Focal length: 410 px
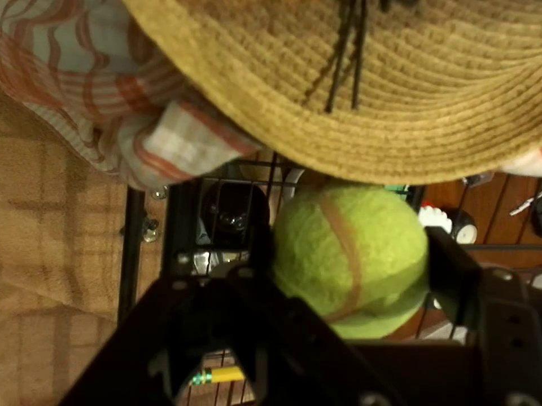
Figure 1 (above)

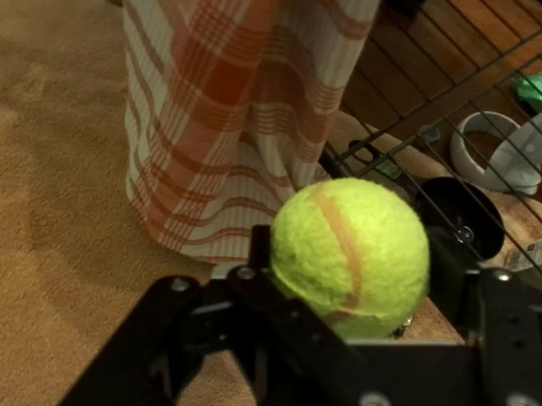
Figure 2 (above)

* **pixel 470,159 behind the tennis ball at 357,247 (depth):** 30.2 cm
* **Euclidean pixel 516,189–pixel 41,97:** 50.4 cm
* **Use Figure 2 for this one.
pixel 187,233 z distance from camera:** 31.1 cm
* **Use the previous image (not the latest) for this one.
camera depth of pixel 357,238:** 13.9 cm
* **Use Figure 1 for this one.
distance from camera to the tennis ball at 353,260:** 13.7 cm
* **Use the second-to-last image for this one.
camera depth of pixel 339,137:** 14.0 cm
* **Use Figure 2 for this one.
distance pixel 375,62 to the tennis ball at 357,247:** 41.9 cm
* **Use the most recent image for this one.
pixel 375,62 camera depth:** 50.4 cm
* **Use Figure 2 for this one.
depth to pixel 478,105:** 50.2 cm
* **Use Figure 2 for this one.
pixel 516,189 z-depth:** 43.7 cm
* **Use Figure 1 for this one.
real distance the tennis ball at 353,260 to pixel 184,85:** 7.7 cm
